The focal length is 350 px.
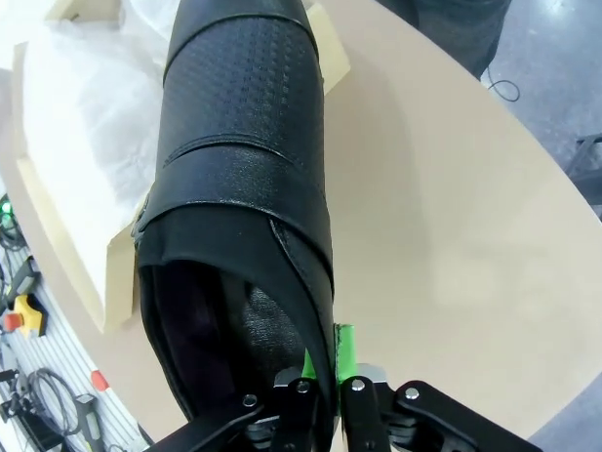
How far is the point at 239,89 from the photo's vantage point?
116 millimetres

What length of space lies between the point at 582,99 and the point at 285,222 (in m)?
1.413

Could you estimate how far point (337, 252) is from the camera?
33.1 cm

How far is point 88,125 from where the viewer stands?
273 millimetres

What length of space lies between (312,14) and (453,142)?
0.560 ft

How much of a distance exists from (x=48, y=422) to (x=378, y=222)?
1010 millimetres

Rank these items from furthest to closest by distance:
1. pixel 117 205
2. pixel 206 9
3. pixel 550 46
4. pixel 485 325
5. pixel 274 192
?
pixel 550 46 > pixel 485 325 > pixel 117 205 > pixel 206 9 > pixel 274 192

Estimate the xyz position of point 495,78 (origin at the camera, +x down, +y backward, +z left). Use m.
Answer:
(-0.522, -1.039, -0.679)

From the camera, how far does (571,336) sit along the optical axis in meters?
0.263

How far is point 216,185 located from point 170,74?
7.1 cm

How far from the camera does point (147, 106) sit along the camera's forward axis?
0.261 meters

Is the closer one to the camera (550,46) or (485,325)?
(485,325)

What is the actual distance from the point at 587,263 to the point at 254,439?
0.335 m

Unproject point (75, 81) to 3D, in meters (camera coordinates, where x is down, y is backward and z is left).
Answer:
(-0.146, -0.282, 0.224)

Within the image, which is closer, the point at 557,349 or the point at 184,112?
the point at 184,112

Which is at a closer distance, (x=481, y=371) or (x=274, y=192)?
(x=274, y=192)

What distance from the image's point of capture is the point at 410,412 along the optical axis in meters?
0.087

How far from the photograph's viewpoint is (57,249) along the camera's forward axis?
0.405 m

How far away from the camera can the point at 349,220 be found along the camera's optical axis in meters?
0.327

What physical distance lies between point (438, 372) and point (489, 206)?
0.164 meters

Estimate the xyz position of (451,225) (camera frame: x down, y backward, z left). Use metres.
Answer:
(-0.001, -0.300, -0.135)

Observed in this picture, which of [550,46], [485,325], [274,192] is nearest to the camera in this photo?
[274,192]

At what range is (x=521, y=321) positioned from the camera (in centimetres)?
28.0
